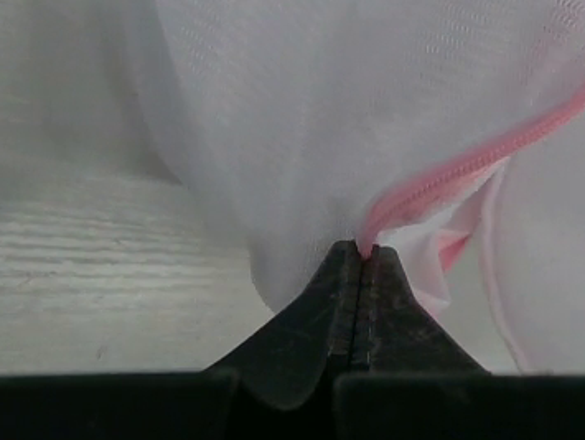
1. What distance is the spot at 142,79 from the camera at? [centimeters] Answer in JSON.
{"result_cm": 18}
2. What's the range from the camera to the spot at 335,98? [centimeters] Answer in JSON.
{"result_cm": 20}
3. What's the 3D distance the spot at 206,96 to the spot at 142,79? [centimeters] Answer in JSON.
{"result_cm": 2}
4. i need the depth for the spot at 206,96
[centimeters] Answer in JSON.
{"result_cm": 19}
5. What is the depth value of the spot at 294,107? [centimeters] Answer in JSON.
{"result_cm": 20}
